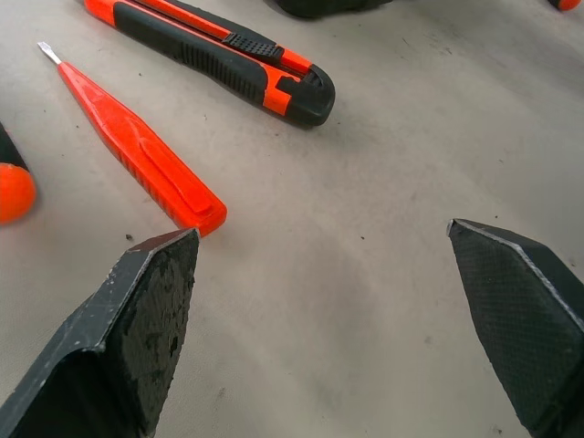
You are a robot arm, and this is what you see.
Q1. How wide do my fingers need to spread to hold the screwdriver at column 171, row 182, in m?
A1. About 0.017 meters

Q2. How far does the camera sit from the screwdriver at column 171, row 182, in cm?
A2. About 13.5 centimeters

